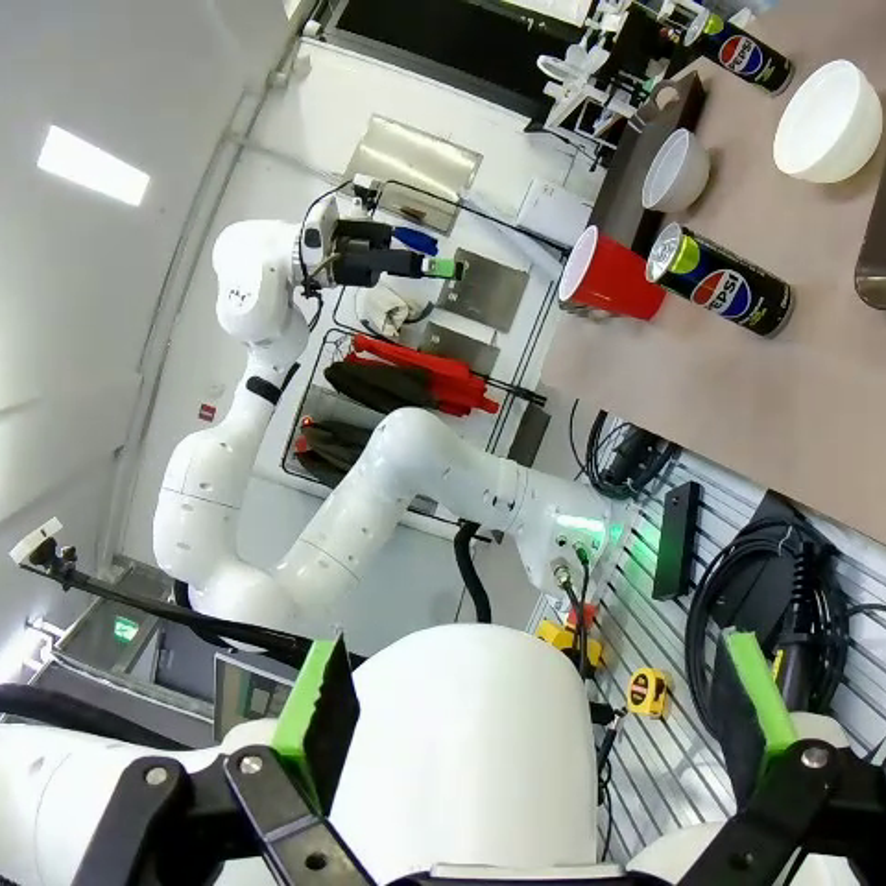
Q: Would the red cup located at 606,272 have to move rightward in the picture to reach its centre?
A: no
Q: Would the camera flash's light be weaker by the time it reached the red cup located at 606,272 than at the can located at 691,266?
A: yes
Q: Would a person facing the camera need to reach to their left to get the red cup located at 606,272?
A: yes
